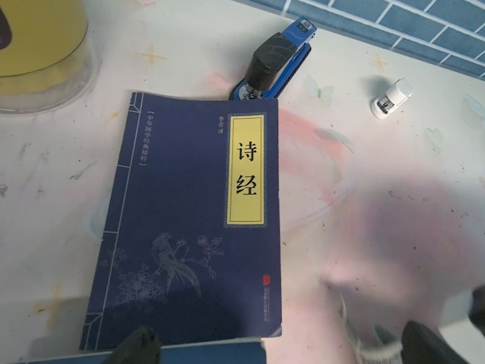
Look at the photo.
**Question:** If a robot wrongly reported which side of the blue stapler the book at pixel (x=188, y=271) is on, what did it report, right or left?
**Answer:** right

**Question:** As seen from the camera, a string stretched from the book to the gripper would run in which direction, left or right?
**Answer:** right

**Question:** Turn the image a quarter turn counterclockwise. Which of the book or the blue stapler would then be further right?
**Answer:** the book

